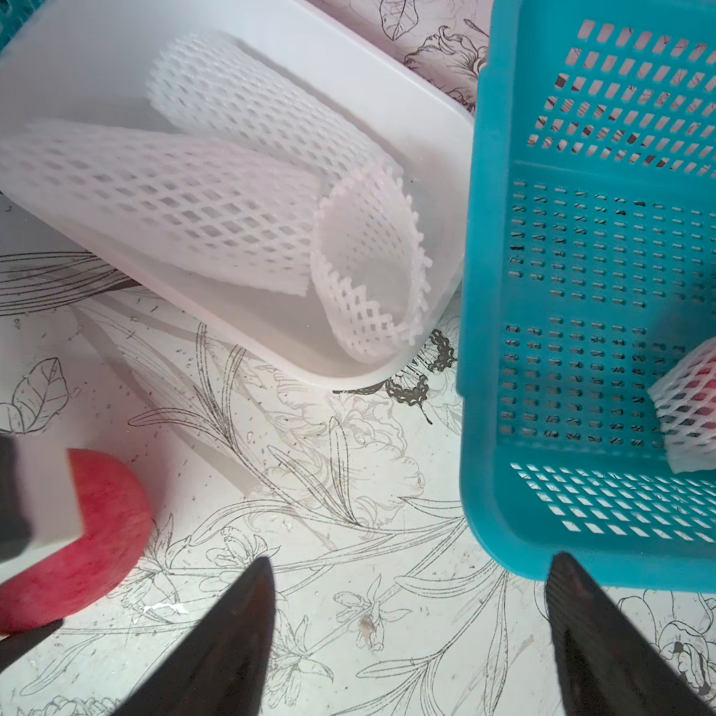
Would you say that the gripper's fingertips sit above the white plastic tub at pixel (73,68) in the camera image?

no

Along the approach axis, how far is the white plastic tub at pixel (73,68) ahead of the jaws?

approximately 19.4 cm

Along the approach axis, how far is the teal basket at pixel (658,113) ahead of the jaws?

approximately 22.2 cm

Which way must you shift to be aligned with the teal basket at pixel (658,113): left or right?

right

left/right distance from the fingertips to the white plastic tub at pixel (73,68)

18.5 cm left

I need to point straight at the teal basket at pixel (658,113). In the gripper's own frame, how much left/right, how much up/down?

15.0 cm right, 9.9 cm up

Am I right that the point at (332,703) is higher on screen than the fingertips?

no

